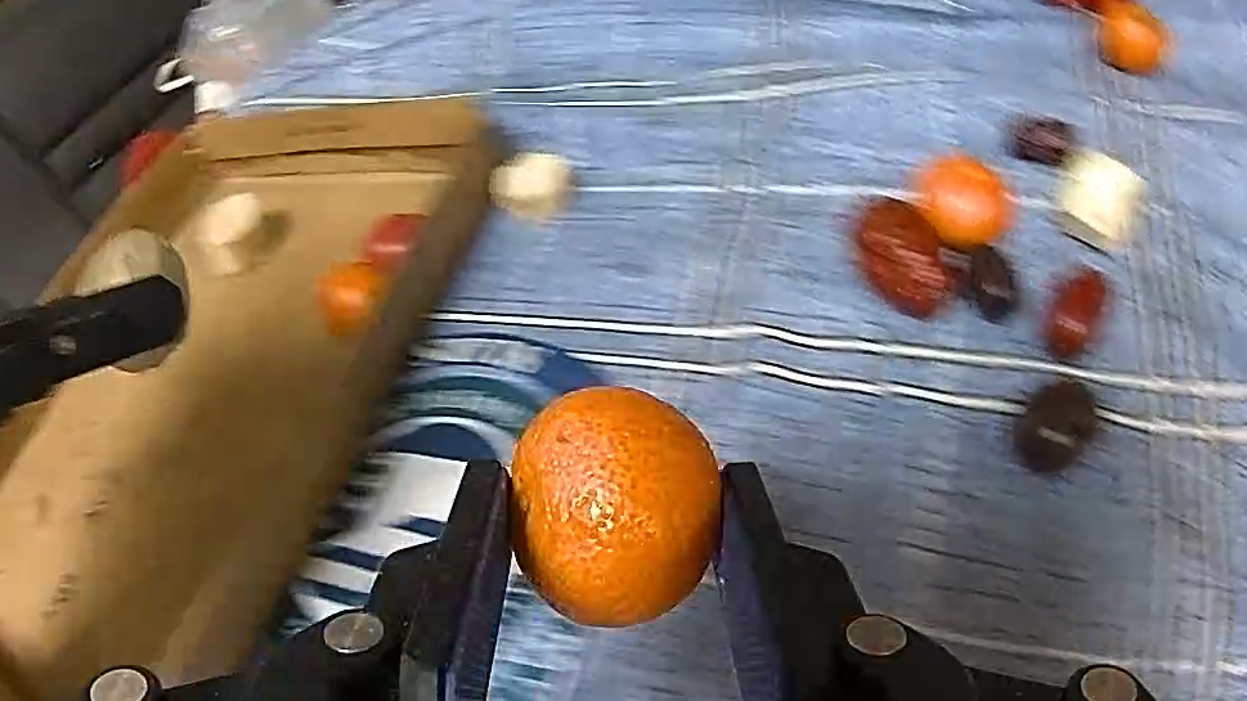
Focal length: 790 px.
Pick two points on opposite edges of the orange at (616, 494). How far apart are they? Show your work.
Physical span ≈ 3.6 cm
Edge pixels: (616, 387), (616, 628)
Span in pixels = 628 - 387 = 241 px
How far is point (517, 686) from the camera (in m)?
0.191
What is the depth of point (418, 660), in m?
0.072
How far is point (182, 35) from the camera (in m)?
1.051
